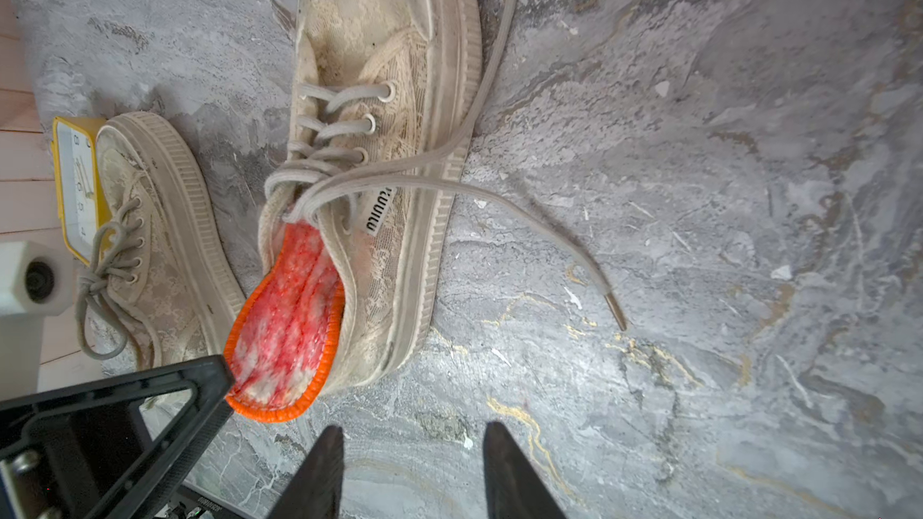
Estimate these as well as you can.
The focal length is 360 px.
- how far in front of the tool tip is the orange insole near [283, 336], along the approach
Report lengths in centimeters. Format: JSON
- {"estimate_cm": 7.2}
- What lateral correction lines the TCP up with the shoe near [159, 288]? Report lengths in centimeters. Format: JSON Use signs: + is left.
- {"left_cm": 20.9}
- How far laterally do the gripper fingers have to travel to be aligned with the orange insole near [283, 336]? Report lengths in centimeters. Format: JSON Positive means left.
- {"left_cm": 6.6}
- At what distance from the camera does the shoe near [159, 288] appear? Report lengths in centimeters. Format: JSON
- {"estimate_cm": 28.6}
